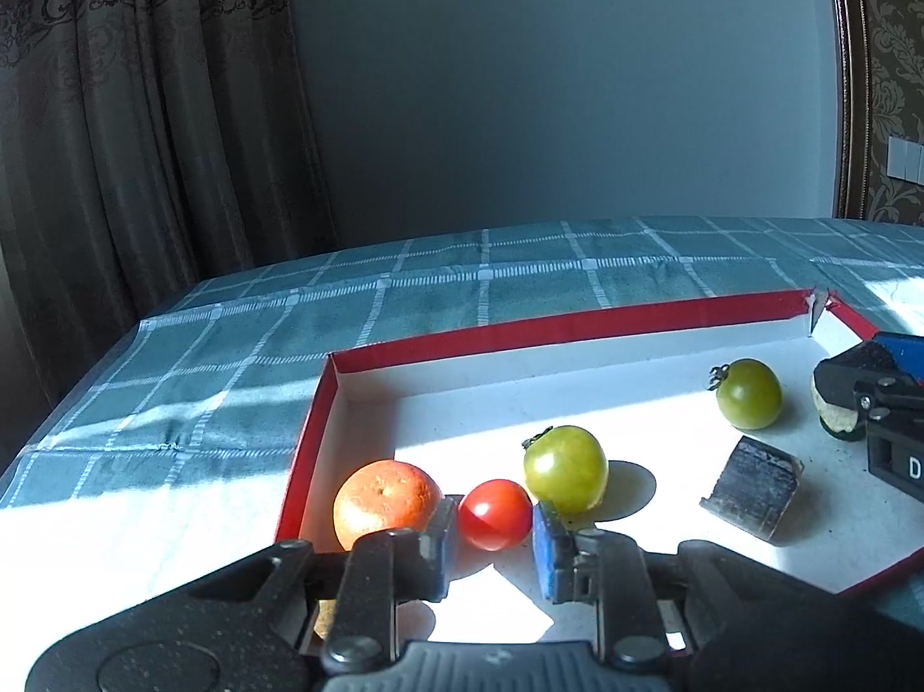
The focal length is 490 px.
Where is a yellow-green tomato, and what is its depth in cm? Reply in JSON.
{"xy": [565, 468], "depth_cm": 17.9}
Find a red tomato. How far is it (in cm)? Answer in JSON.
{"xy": [495, 514], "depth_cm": 15.3}
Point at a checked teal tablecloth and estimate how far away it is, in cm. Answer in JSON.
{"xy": [447, 286], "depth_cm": 40.6}
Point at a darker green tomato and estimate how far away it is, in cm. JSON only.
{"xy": [749, 394], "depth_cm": 20.8}
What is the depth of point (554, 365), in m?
0.273
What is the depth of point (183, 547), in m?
0.191
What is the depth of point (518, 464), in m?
0.220
